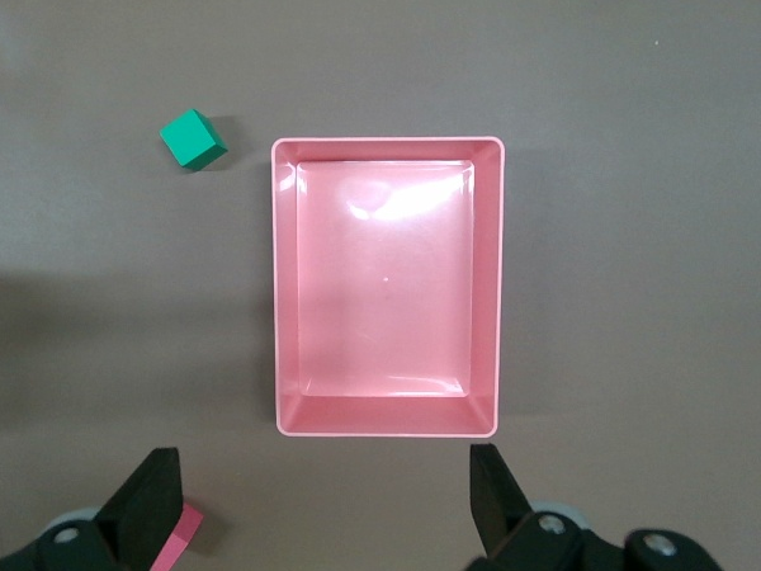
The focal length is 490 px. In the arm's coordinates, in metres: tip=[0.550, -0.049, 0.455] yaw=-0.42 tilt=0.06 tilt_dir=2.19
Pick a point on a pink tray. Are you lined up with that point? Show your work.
Pink tray: pixel (487, 284)
Spot straight below the gripper: (366, 290)
Offset right in the picture ≈ 0.139 m
Offset up in the picture ≈ 0.013 m
Picture right, in the arm's axes = (cos(yaw), sin(yaw)) = (cos(-0.42), sin(-0.42)) = (0.913, -0.408)
Picture up, in the arm's axes = (-sin(yaw), cos(yaw)) = (0.408, 0.913)
Move = offset right × picture right + offset up × picture up = 0.139 × (0.913, -0.408) + 0.013 × (0.408, 0.913) = (0.132, -0.045) m
Goal = tip + move = (0.550, -0.049) + (0.132, -0.045) = (0.682, -0.094) m
Distance to move = √(0.132² + (-0.045)²) = 0.139 m
Lined up (within 0.02 m)? 0.139 ≥ 0.02, so no
